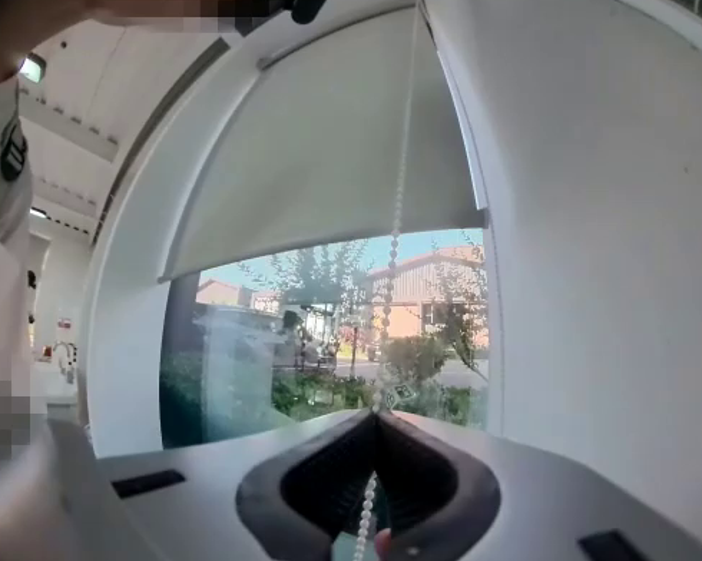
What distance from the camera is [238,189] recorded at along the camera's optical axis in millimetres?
442

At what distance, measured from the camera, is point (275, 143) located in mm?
427

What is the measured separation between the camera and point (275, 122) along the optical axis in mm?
456

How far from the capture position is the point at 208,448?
2.36 inches

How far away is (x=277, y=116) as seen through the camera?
462mm

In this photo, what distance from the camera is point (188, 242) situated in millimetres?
489

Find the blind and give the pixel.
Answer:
(323, 148)

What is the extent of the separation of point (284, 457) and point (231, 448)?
0.022 metres

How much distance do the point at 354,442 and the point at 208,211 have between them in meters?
0.579

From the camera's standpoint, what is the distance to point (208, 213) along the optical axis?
474 mm

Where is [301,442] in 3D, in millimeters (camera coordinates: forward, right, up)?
(69, -20, -60)

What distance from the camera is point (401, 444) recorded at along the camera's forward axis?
0.074 meters

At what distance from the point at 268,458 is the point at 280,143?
20.39 inches

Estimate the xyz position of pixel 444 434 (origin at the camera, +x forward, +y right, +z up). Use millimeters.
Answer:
(71, 38, -64)
